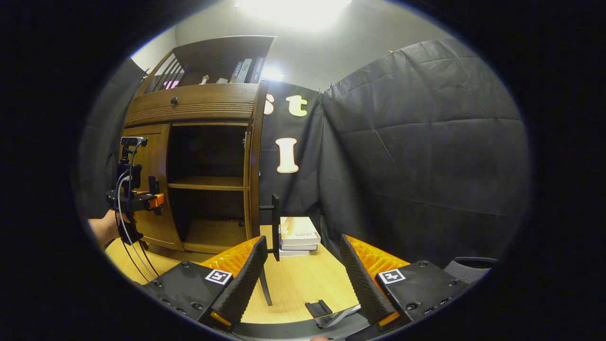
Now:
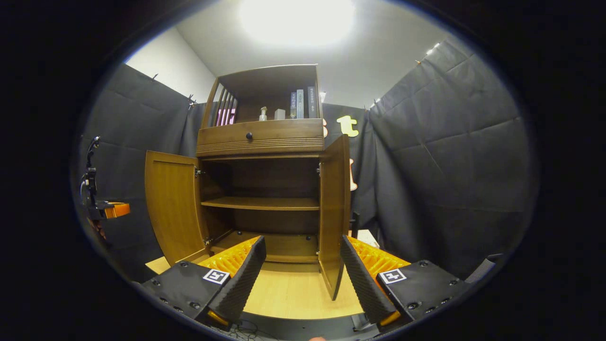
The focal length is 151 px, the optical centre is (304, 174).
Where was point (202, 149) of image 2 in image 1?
[130, 118]
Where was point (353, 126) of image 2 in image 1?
[302, 106]
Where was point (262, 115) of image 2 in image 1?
[202, 84]
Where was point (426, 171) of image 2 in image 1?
[376, 157]
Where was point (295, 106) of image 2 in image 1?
[237, 74]
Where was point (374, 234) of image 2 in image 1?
[316, 222]
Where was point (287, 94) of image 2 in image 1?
[234, 63]
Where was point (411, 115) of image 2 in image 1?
[366, 100]
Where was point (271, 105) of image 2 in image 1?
[216, 75]
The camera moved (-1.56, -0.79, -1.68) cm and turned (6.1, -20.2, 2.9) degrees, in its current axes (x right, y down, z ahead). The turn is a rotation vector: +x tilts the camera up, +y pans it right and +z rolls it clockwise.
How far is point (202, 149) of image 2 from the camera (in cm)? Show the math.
In image 1: (130, 118)
Lens distortion: too large to triangulate
Depth ≈ 9.8 cm
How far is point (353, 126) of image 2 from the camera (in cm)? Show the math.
In image 1: (302, 106)
Lens distortion: too large to triangulate
Depth ≈ 26.1 cm
